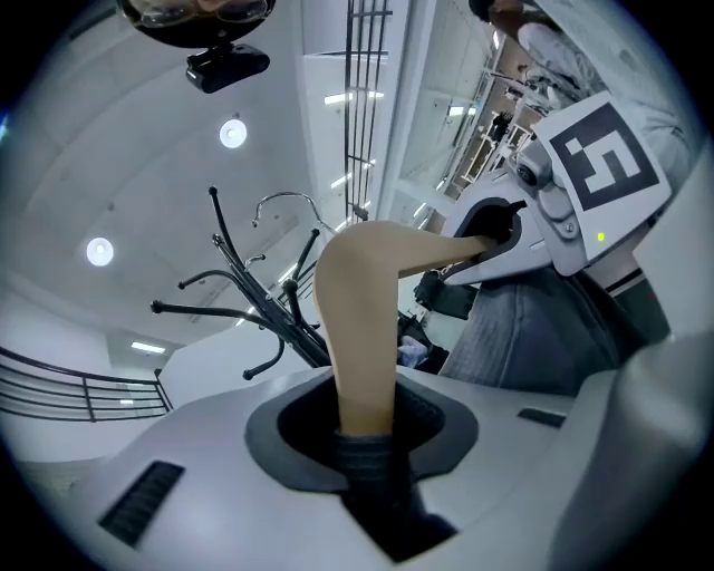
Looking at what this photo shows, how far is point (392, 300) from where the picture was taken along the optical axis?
102mm

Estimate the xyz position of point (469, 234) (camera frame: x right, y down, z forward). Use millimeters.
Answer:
(110, -49, 145)

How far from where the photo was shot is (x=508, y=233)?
139 millimetres

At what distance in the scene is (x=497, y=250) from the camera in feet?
0.40

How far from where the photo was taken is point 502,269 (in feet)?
0.38

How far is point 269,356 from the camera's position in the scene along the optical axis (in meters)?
2.12

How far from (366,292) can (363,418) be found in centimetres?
7.4

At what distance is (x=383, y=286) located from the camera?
0.10 metres

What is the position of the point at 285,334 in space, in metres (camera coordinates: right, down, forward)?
(-0.131, 0.089, 0.284)

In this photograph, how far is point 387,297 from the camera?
10.3cm

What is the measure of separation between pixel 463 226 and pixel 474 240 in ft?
0.07

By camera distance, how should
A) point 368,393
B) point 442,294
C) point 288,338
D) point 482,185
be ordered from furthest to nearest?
point 442,294
point 288,338
point 482,185
point 368,393

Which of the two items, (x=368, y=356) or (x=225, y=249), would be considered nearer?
(x=368, y=356)

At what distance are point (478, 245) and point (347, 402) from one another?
6.11 inches

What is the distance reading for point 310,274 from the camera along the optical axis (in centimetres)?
456.9

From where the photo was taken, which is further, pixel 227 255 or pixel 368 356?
pixel 227 255

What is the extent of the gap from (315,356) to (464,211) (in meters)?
0.29
